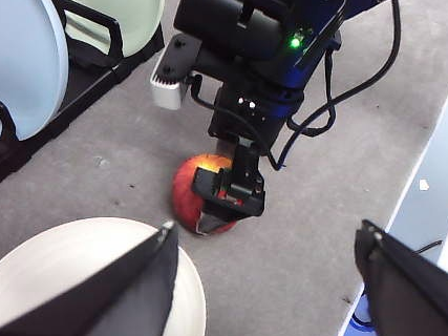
The camera sees the point at <240, 180> at a depth of 39 cm.
Looking through the camera, the point at <369, 178> is about 52 cm away.
The apple @ <185, 190> is at a depth of 45 cm.
